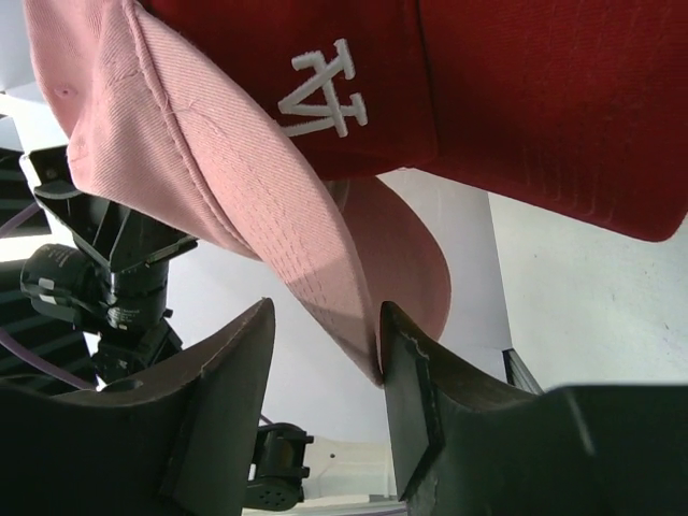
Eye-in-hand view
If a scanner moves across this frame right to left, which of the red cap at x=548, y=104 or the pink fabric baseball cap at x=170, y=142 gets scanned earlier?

the red cap

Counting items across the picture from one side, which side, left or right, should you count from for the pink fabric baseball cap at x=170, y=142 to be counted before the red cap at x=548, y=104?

left

